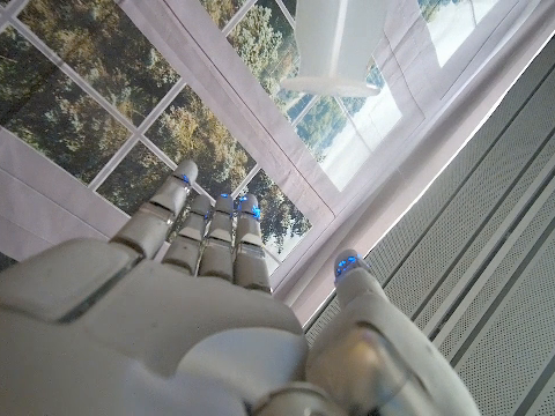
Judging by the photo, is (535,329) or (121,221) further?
(535,329)

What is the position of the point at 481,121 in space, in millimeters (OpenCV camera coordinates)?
(557, -217, 762)

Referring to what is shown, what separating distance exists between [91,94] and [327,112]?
431 mm

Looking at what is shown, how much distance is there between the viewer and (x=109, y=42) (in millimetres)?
374

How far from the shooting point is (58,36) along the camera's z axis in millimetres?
348

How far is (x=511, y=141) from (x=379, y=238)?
1300 mm

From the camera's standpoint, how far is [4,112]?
1.109 feet

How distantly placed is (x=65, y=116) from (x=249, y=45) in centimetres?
31.4

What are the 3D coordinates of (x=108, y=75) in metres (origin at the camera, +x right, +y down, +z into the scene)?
(-0.259, -0.186, 0.384)

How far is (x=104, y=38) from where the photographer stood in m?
0.371

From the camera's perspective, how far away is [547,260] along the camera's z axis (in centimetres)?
107.5

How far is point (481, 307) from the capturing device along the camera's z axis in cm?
107.8

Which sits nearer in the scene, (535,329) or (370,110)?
(370,110)

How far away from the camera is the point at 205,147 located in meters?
0.475

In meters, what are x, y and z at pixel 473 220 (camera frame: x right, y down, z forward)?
(0.932, 0.057, 1.309)

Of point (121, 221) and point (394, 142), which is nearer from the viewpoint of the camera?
point (121, 221)

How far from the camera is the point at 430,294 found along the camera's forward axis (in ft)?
3.938

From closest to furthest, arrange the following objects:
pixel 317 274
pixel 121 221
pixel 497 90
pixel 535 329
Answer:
pixel 121 221 → pixel 317 274 → pixel 497 90 → pixel 535 329

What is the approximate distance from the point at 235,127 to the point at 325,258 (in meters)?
0.372

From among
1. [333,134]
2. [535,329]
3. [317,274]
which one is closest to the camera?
[333,134]

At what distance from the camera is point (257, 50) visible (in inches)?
18.64

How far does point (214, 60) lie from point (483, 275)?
51.05 inches

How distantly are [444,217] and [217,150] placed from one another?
1.327m
